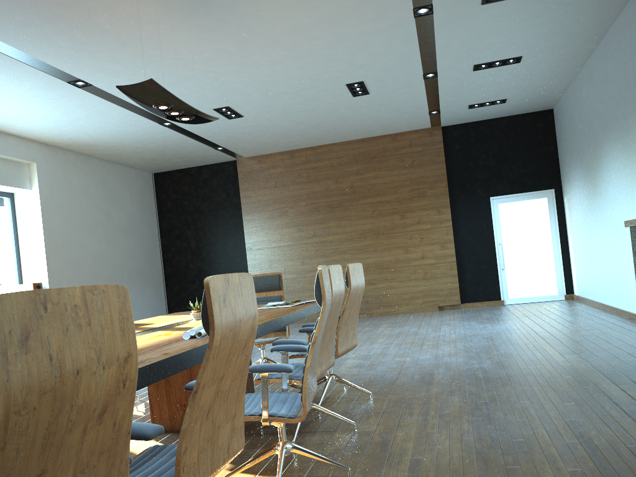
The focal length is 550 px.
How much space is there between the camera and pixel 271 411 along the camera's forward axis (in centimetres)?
277

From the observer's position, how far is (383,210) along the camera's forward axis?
11.4m

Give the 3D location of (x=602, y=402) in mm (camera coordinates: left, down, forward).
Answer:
(-1930, 939, 3737)

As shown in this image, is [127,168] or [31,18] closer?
[31,18]

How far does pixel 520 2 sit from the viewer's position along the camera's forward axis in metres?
5.89

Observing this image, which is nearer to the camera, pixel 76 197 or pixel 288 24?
pixel 288 24

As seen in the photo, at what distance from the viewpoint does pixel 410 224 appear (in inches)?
443

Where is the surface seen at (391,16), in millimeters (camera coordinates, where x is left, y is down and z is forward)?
(-789, -2652, 5895)

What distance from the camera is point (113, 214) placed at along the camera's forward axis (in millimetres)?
11066

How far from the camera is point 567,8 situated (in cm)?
617

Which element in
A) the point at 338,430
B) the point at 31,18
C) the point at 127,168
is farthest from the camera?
the point at 127,168

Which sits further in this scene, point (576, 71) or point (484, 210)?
point (484, 210)

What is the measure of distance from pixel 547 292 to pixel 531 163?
2.54 m

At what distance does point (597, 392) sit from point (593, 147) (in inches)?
213

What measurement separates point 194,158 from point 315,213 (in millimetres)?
2807

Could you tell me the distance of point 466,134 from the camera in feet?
36.3

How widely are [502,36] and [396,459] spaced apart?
224 inches

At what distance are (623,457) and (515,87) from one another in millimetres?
7510

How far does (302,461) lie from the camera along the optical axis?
3.20 meters

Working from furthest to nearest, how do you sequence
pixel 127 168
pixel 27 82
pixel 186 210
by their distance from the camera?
pixel 186 210 > pixel 127 168 > pixel 27 82

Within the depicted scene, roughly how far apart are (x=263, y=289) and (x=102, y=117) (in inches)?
163

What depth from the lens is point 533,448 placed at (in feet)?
9.89

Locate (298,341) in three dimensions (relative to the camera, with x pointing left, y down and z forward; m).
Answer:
(0.12, 0.48, 3.44)
